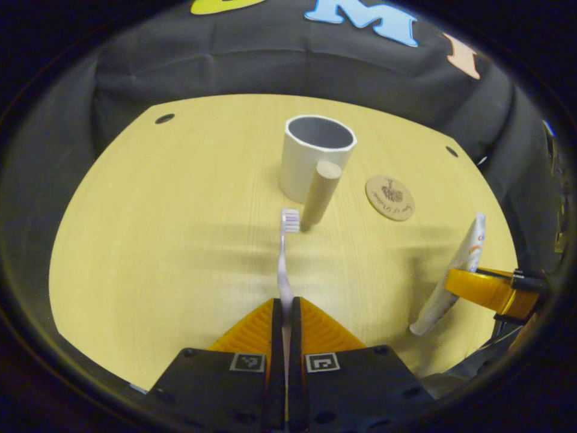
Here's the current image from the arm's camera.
1. Quick one: depth of pixel (258, 92)? In inches, please. A rough figure will do.
~21in
2. Looking at this photo, is pixel (273, 292) farther from the camera than pixel (403, 149)? Write 1 for yes and 0 for no.
0
3. quick check: pixel (372, 181) or pixel (281, 363) closer to cam?
pixel (281, 363)
4. Pixel (211, 359) — depth? In inches, please. A rough figure will do.
~2in
5. Camera-to-pixel (421, 301) range? In inches, please. A rough figure will do.
~8in
6. how far is it pixel (258, 92) to pixel (281, 363)
In inches, please. A rough figure will do.
~29in
